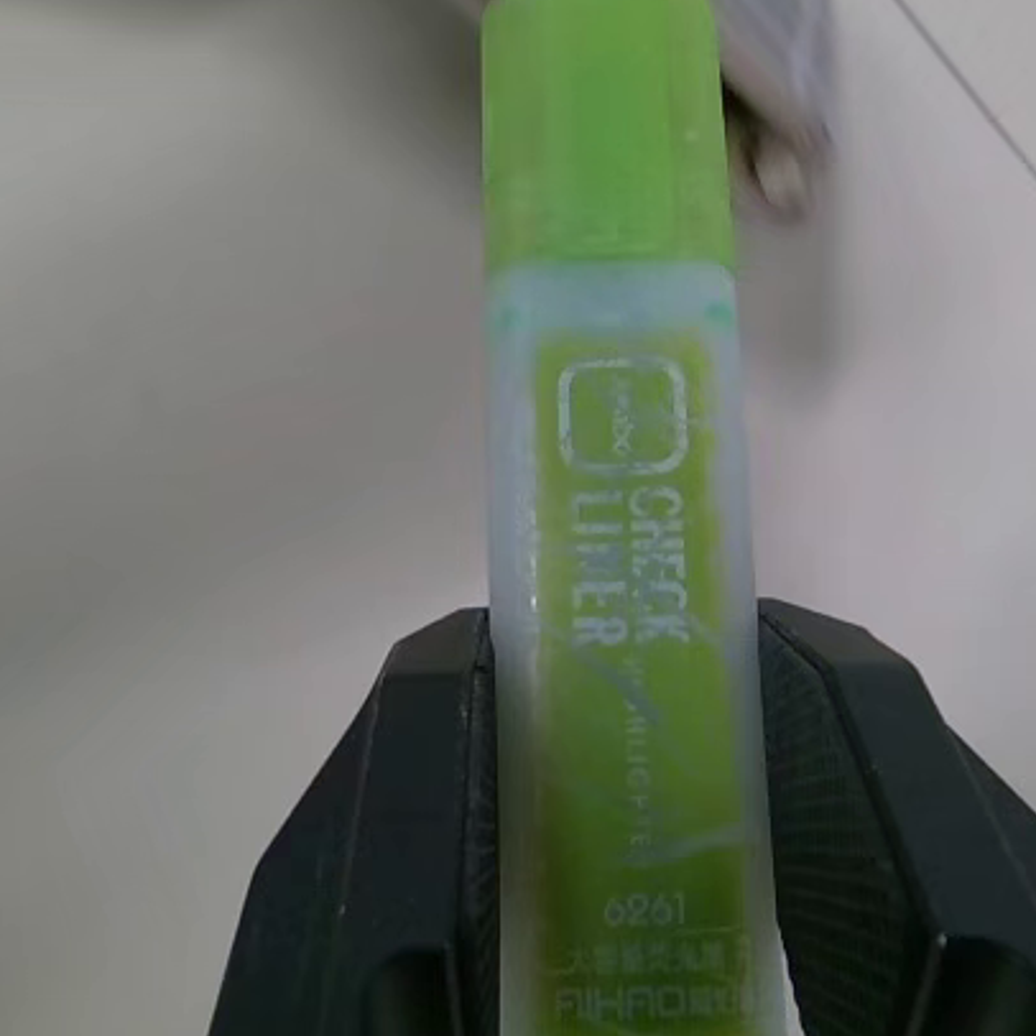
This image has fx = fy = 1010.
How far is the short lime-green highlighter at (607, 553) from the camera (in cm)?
8.6
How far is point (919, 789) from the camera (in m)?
0.07
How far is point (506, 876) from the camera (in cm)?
8.2
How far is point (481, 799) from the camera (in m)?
0.07
